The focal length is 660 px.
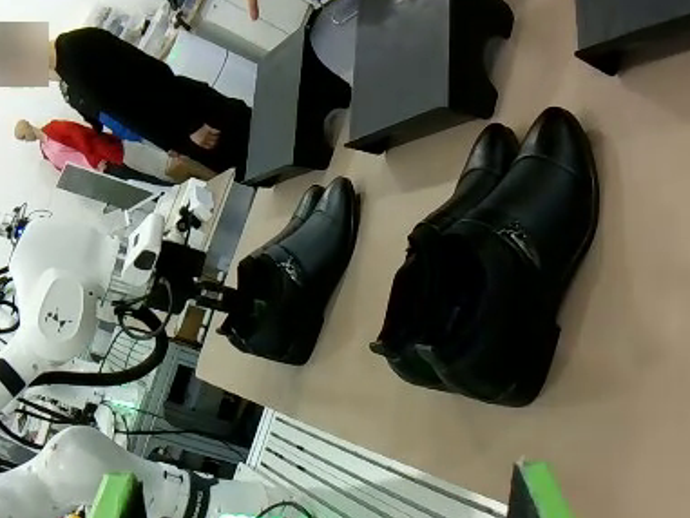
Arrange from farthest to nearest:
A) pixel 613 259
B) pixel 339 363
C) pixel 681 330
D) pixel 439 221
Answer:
pixel 339 363 → pixel 439 221 → pixel 613 259 → pixel 681 330

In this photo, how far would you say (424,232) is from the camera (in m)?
0.551

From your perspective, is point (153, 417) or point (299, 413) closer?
point (299, 413)

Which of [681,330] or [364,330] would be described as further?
[364,330]

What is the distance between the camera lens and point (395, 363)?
54.5 cm

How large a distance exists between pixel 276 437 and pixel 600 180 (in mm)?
807

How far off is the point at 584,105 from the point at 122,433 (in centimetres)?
183.9

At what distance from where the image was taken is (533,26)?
2.297 feet

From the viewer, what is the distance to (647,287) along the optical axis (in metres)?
0.452

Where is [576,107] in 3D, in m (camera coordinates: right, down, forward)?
(0.222, -0.146, 0.593)

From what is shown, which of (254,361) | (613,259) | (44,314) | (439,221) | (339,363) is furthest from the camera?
(254,361)

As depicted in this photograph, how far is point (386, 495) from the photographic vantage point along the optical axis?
826 millimetres

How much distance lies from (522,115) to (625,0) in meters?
0.202

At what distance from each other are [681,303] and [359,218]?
52.6 centimetres

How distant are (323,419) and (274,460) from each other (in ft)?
1.329

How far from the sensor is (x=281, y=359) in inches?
33.27

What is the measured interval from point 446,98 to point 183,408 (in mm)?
1785

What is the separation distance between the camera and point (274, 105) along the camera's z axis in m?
1.109

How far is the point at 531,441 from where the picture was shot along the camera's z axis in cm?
49.0

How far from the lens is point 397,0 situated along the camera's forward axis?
0.789m

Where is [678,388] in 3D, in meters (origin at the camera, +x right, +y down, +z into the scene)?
(0.225, 0.083, 0.397)

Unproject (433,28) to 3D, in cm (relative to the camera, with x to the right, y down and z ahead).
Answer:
(10.3, -26.3, 71.6)
